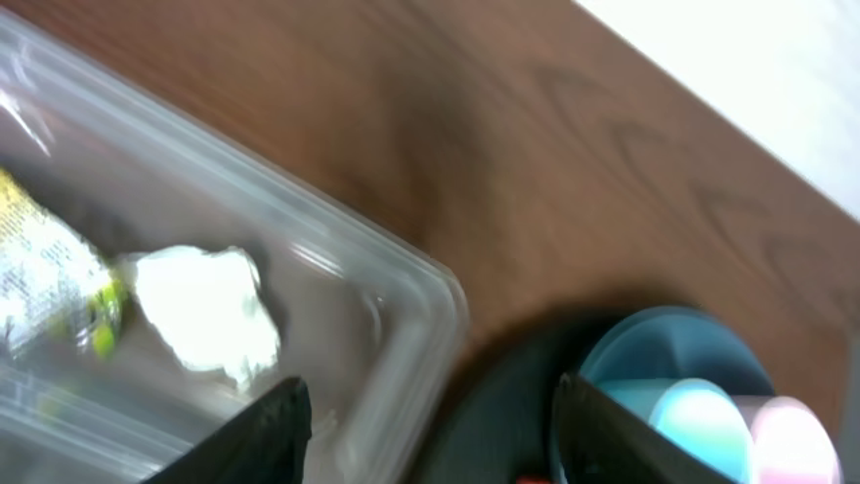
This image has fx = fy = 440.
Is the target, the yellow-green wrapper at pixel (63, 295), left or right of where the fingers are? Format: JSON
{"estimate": "left"}
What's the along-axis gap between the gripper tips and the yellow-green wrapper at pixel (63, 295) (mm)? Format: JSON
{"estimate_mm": 108}
